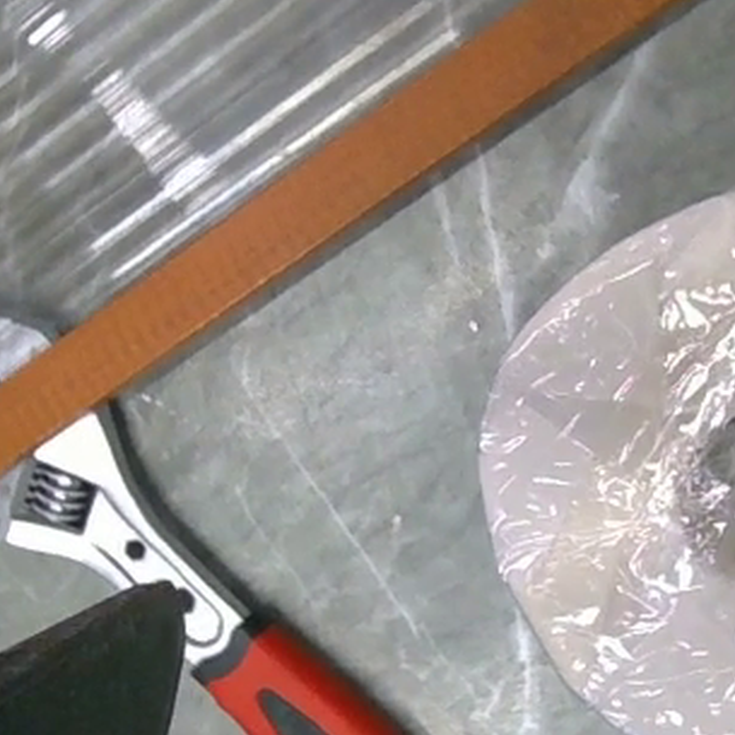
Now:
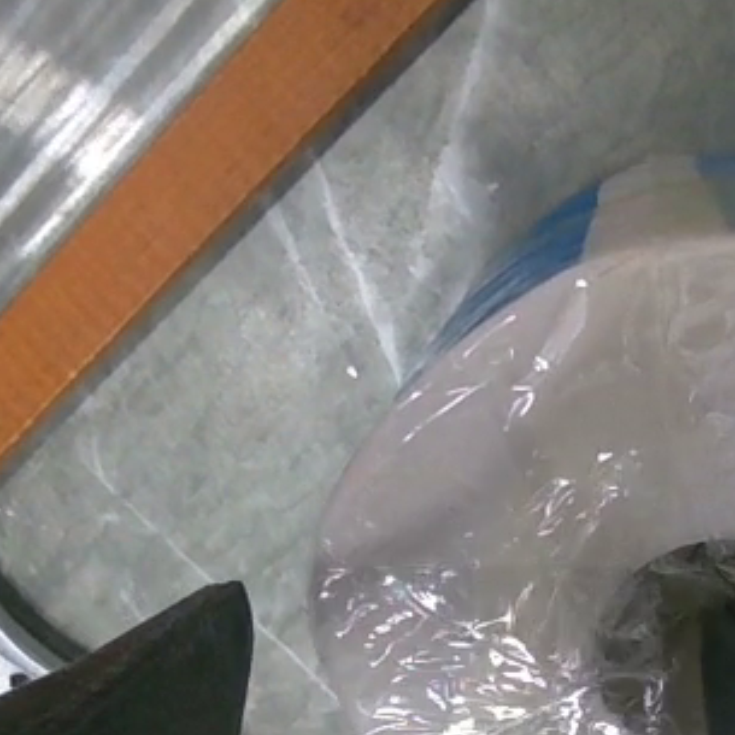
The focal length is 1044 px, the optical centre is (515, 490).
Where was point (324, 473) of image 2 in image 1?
[432, 407]
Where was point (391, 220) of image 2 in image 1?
[529, 210]
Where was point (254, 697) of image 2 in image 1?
[326, 598]
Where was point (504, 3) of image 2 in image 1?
[650, 60]
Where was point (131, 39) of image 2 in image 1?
[358, 41]
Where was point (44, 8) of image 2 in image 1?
[296, 8]
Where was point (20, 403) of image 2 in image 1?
[212, 299]
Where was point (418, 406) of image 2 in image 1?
[595, 276]
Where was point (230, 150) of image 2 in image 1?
[429, 126]
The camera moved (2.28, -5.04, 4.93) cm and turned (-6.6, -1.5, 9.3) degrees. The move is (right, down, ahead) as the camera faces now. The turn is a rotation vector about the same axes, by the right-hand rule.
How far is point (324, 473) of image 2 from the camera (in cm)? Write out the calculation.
In image 1: (432, 407)
Lens distortion: small
Corrected for the turn = (432, 407) rotated by (6.6, 1.5, -9.3) degrees = (436, 298)
Parallax in y = 298 - 473 = -175 px
Pixels from centre = 298 - 490 = -192 px
Depth = (focal length × move down - pixels from centre × move ahead) / parallax = (1044 × (-5.04) - (-192) × 4.93) / (-175) = (-5261.76 - (-946.56)) / (-175) = -4315.2 / (-175) = 24.7 cm
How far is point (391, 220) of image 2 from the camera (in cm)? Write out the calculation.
In image 1: (529, 210)
Lens distortion: small
Corrected for the turn = (529, 210) rotated by (6.6, 1.5, -9.3) degrees = (500, 76)
Parallax in y = 76 - 220 = -144 px
Pixels from centre = 76 - 490 = -414 px
Depth = (focal length × move down - pixels from centre × move ahead) / parallax = (1044 × (-5.04) - (-414) × 4.93) / (-144) = (-5261.76 - (-2041.02)) / (-144) = -3220.74 / (-144) = 22.4 cm
